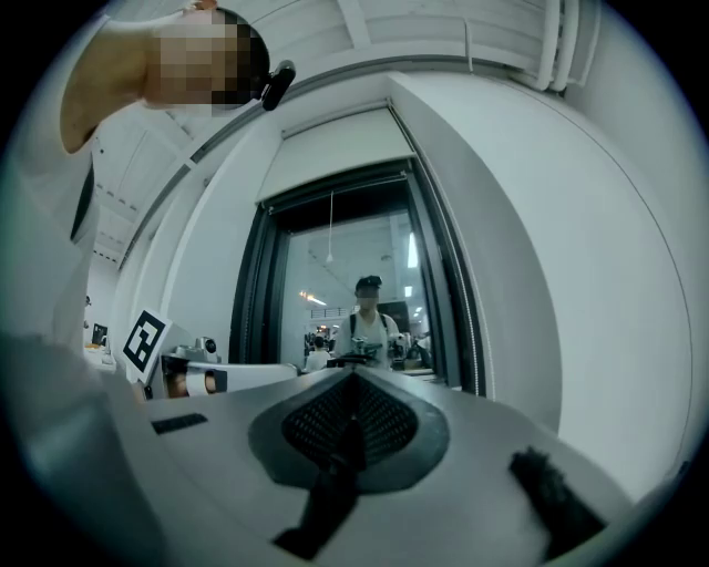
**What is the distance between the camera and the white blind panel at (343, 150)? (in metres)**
approx. 0.646 m

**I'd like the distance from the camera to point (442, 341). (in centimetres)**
approx. 39.2 cm

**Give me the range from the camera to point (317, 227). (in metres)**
approx. 0.816 m

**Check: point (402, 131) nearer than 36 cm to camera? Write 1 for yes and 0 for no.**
0

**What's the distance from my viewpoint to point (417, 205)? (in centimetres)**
approx. 51.4 cm

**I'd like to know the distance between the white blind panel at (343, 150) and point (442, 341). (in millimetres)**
approx. 851 mm

